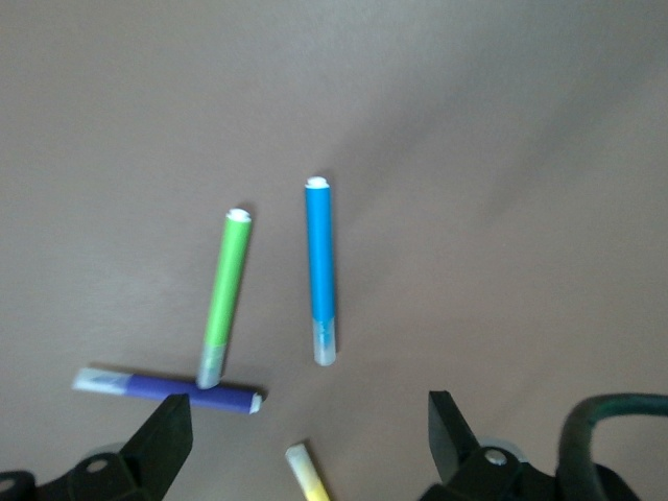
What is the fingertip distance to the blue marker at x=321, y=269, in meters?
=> 0.118 meters
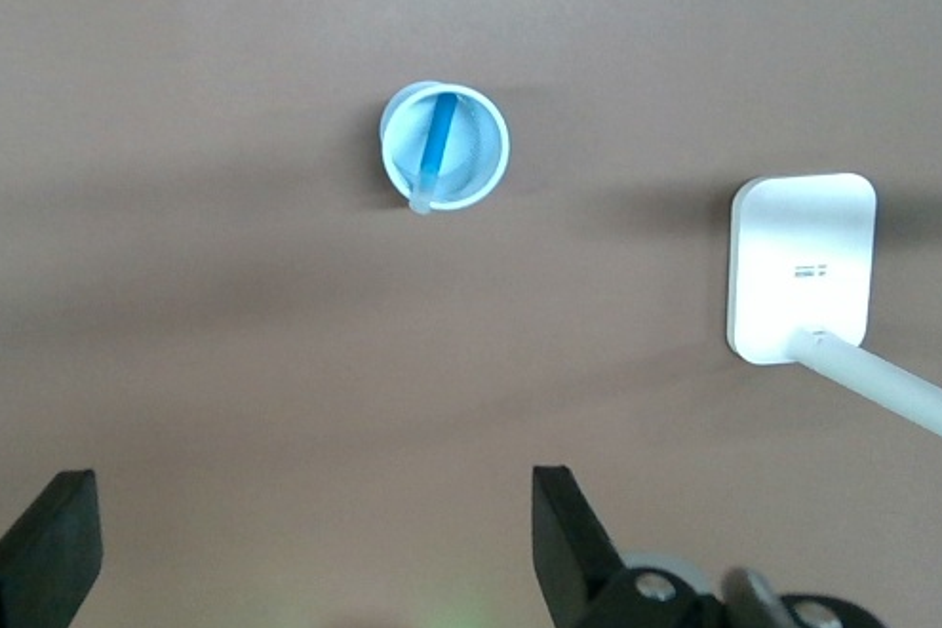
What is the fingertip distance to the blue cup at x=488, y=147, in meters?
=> 0.427 meters
